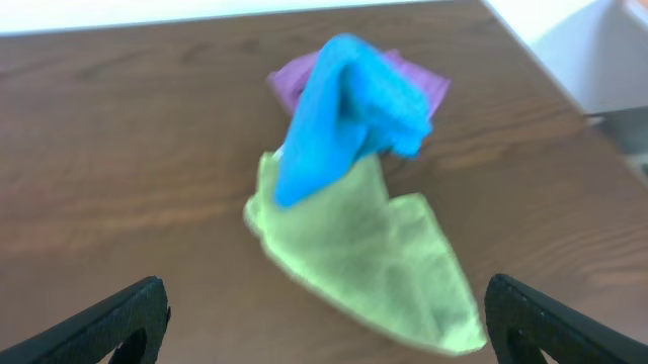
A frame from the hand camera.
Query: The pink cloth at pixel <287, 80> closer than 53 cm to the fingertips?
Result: Yes
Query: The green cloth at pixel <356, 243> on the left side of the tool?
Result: No
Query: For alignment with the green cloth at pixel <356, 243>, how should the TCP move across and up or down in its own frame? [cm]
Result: Right 3.4 cm, then down 12.2 cm
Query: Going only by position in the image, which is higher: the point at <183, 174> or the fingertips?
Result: The point at <183, 174>
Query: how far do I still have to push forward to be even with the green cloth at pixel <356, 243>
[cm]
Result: About 20.1 cm
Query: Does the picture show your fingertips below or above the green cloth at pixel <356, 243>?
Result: Below
